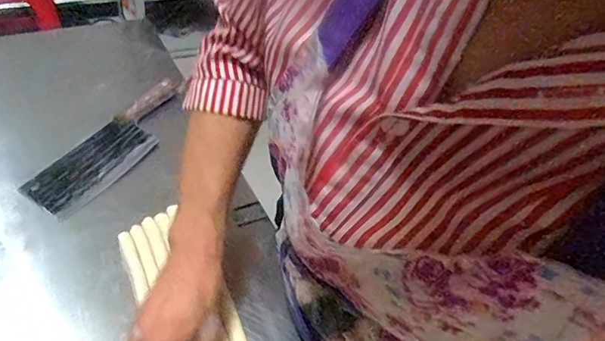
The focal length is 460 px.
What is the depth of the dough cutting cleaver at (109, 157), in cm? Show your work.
Endpoints: (27, 198), (181, 82)
Actual size: about 26.7 cm
Size in pixels = sqrt((181 - 27)^2 + (198 - 82)^2) = 193 px
Distance = focal length * actual size / size in pixels = 460 * 26.7 / 193 = 63.6 cm
